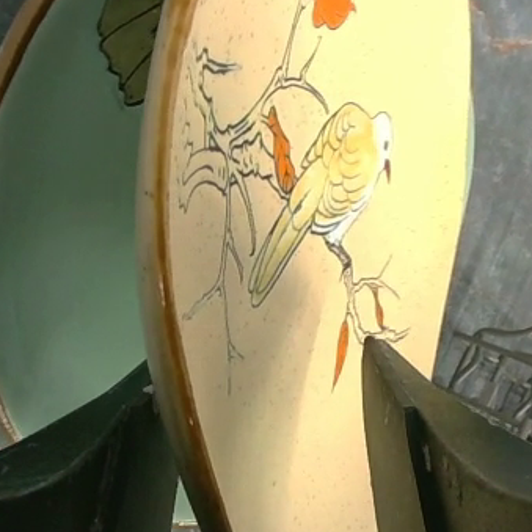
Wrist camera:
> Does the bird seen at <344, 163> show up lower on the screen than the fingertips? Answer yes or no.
no
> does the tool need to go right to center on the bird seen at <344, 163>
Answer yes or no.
yes
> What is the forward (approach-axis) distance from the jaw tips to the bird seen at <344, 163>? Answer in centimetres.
4.7 centimetres
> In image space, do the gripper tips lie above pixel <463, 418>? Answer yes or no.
yes
